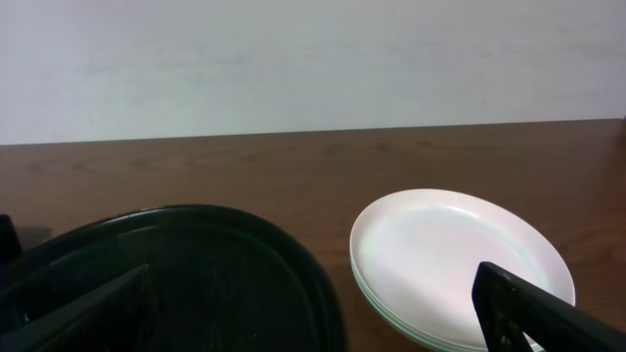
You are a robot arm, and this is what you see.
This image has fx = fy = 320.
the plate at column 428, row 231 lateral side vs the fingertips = right
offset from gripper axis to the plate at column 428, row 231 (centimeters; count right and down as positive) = (12.7, 12.7)
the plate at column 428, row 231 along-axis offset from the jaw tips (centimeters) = 21.5
